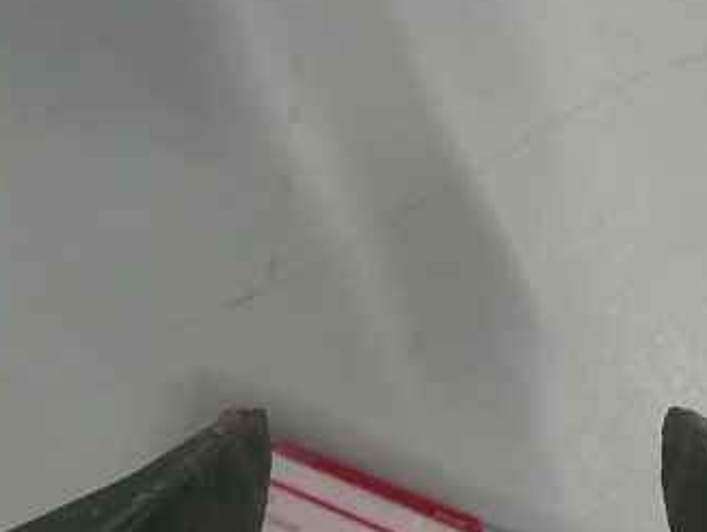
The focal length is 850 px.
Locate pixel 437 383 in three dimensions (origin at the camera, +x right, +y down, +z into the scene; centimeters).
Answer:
(2.0, 2.8, 20.1)

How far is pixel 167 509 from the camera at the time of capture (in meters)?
0.10

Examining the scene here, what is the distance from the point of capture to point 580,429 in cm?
19.9

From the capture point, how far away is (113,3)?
0.20m

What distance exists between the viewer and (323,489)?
204 mm

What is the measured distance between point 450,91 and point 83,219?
8.9cm

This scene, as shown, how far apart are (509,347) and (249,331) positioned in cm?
6.1

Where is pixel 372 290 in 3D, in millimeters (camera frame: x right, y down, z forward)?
(5, 6, 200)

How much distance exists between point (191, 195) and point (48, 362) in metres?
0.05

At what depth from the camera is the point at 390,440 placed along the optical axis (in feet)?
0.67

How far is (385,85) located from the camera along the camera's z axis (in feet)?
0.64

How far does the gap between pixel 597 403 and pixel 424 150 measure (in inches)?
2.88

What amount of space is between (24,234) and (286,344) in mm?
64

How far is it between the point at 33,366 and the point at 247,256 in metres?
0.06

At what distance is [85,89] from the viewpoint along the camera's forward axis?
20.2 centimetres

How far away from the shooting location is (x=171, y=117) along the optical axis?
20.1cm

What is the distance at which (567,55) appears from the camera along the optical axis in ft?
0.63

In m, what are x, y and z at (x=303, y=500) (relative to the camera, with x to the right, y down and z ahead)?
(-0.012, 0.057, 0.205)
